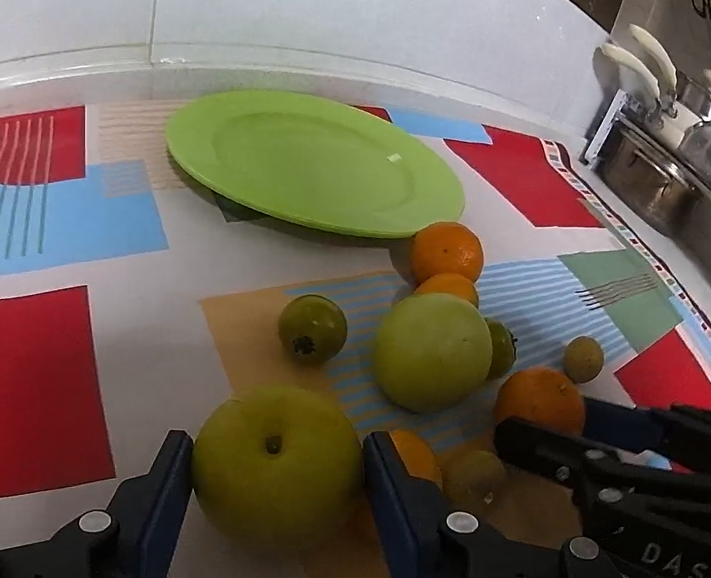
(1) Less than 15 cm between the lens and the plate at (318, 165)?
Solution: No
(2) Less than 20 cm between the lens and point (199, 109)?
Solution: No
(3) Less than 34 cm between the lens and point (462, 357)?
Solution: Yes
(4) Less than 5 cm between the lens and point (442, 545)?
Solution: No
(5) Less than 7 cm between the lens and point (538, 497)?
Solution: No
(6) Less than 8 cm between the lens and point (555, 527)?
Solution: No
